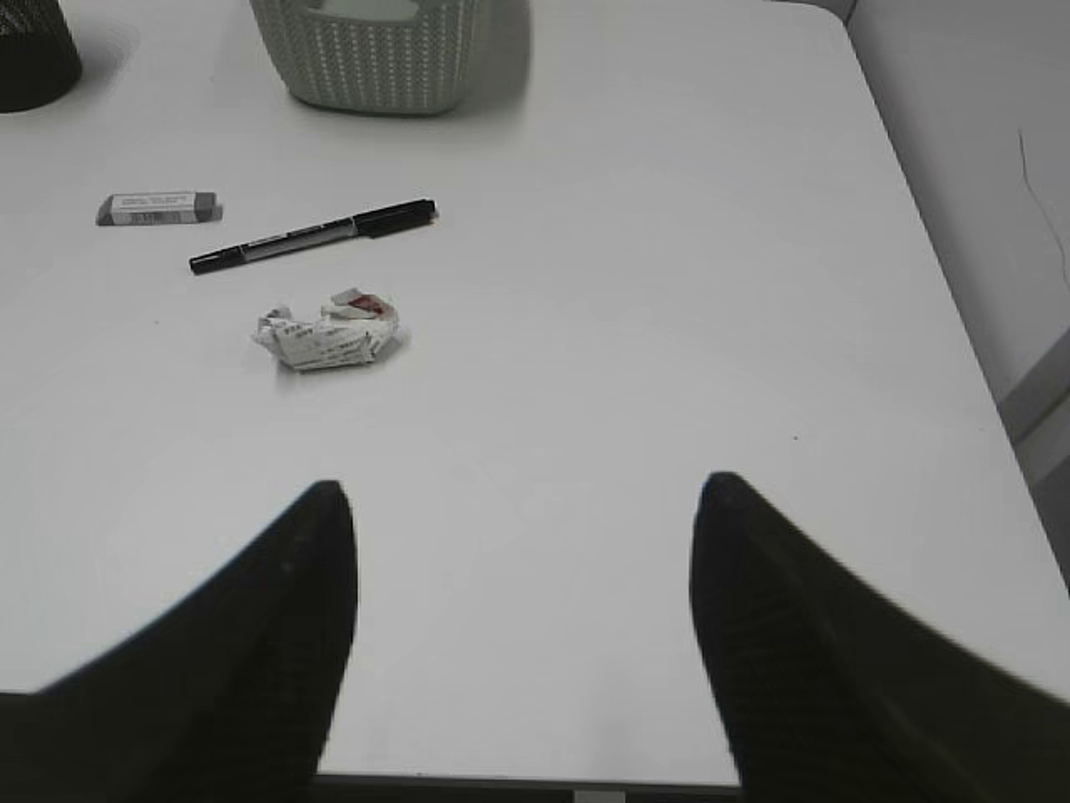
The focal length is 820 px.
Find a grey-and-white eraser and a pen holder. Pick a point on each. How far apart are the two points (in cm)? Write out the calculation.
Grey-and-white eraser: at (136, 208), depth ≈ 45.5 cm
Pen holder: at (380, 57), depth ≈ 49.3 cm
Difference across the image ≈ 16.0 cm
Depth difference = 49.3 - 45.5 = 3.8 cm
Straight-line distance = sqrt(difference across the image^2 + depth difference^2) = sqrt(16.0^2 + 3.8^2) = 16.4 cm
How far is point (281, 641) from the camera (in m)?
0.09
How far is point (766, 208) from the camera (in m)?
0.52
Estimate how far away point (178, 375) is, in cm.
40.1
